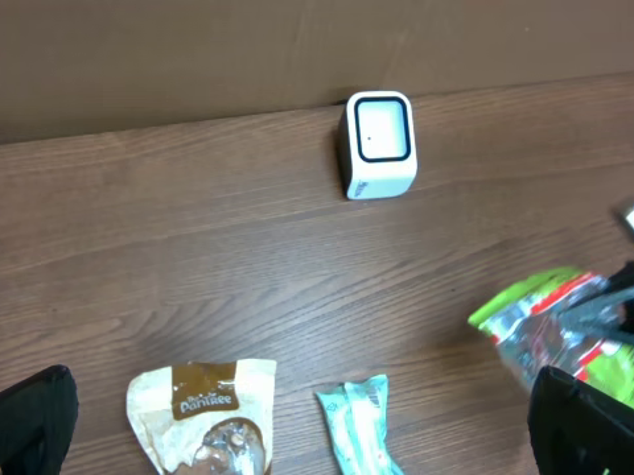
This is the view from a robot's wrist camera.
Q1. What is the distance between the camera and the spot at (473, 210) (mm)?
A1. 636 mm

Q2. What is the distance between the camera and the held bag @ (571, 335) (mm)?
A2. 390 mm

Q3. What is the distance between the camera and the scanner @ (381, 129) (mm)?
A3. 558 mm

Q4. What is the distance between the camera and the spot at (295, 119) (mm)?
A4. 632 mm

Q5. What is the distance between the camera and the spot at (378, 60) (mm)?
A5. 591 mm

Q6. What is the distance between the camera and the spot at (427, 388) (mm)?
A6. 530 mm

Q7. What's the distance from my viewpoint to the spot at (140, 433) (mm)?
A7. 425 mm

